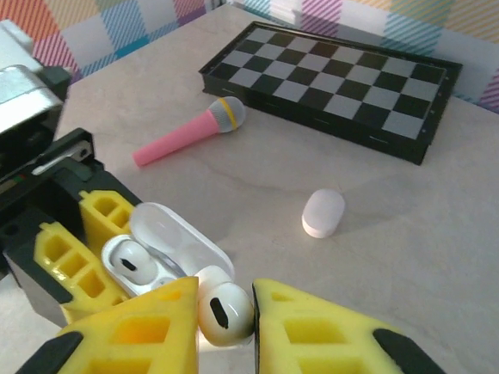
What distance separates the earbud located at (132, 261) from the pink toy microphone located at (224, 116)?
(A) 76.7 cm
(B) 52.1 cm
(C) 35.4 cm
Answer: (C)
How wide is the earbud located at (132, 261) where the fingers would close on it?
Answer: 1.5 cm
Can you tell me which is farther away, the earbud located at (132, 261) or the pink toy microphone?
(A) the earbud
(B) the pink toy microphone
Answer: (B)
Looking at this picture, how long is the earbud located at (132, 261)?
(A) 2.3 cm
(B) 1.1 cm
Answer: (A)
